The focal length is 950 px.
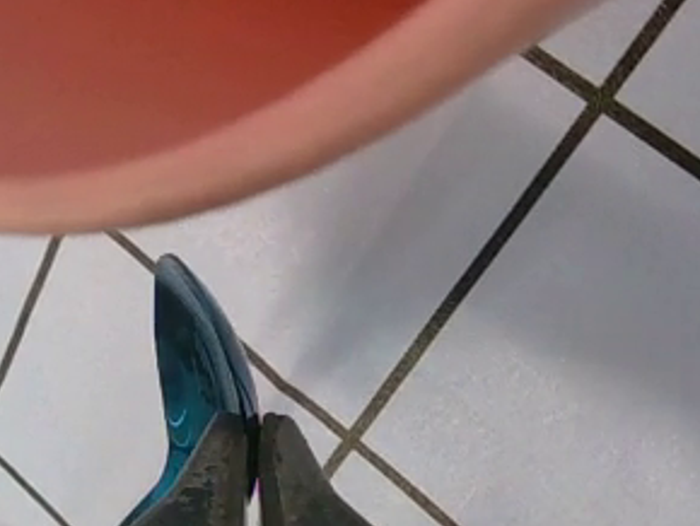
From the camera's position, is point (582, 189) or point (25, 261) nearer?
point (582, 189)

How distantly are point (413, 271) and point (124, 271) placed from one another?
70 mm

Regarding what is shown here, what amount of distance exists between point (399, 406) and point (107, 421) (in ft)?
0.257

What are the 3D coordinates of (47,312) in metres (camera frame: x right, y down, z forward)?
(-0.074, 0.012, 0.223)

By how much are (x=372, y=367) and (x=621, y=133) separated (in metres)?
0.064

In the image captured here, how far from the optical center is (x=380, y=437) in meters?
0.190

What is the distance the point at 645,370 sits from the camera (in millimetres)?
163

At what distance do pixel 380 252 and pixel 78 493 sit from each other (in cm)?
11.1

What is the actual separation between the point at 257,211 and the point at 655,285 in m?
0.076

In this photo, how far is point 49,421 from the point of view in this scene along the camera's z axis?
23.2 centimetres

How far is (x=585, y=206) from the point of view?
16.2 centimetres

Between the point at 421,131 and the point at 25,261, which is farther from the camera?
the point at 25,261

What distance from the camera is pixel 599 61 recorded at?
0.155m

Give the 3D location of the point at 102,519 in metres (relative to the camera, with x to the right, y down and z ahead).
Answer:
(-0.063, 0.066, 0.233)

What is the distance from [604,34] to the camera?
0.154 meters

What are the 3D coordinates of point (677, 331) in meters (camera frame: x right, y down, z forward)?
(0.053, 0.012, 0.160)

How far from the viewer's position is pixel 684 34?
0.489ft

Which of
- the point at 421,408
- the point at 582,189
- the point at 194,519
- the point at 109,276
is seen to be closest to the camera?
the point at 194,519

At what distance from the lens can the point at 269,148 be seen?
45 millimetres

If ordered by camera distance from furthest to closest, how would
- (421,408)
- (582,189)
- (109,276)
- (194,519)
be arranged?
(109,276) → (421,408) → (582,189) → (194,519)

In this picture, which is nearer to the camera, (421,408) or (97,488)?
(421,408)

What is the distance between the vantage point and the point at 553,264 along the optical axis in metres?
0.166

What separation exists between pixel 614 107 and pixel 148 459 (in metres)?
0.131
